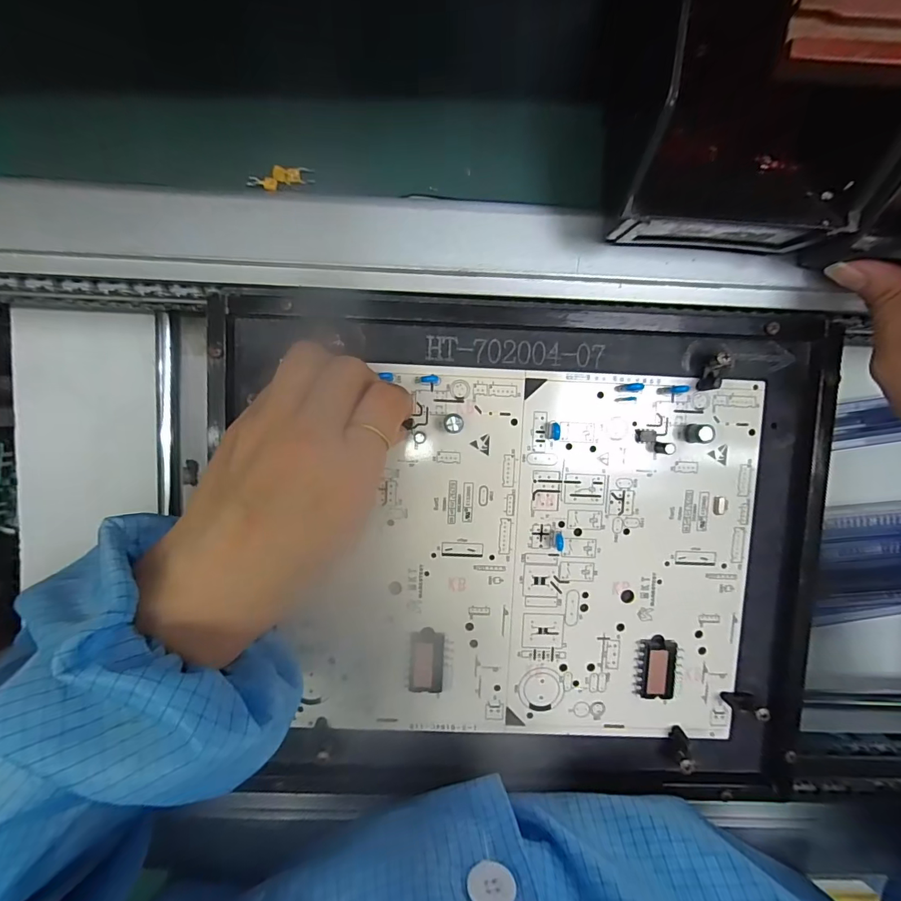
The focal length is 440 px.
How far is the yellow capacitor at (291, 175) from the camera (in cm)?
22.2
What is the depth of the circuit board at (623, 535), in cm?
24.3
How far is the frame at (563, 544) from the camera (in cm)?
24.1
